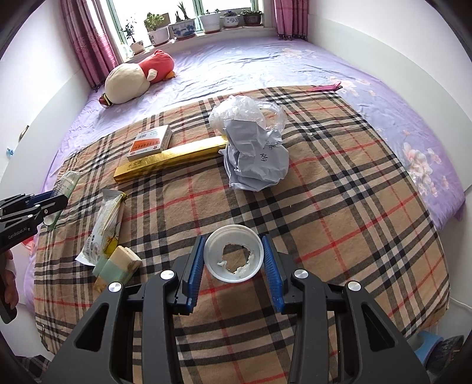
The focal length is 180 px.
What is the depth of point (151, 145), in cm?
19.7
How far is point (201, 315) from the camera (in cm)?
11.2
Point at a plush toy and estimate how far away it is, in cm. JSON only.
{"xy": [128, 80], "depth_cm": 76.7}
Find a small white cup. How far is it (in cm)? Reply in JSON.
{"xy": [233, 234], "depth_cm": 12.0}
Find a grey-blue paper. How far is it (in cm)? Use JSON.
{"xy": [256, 157], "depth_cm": 14.2}
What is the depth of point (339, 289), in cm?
6.7
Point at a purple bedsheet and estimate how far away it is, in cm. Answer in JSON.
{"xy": [244, 64], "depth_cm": 93.2}
